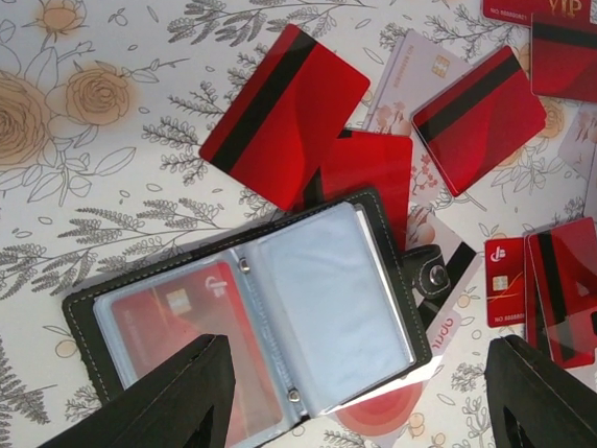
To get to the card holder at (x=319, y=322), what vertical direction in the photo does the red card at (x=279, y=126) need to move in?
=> down
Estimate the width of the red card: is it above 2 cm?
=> yes
